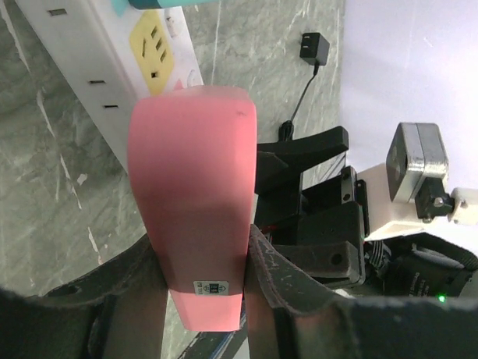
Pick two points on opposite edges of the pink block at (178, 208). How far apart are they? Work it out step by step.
Actual size ≈ 3.2 cm
Opposite edges: (139, 208), (251, 208)
Size in the image = 251 − 139 = 112 px
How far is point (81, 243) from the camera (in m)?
0.246
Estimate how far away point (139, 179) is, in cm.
8.7
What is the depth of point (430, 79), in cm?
63.2
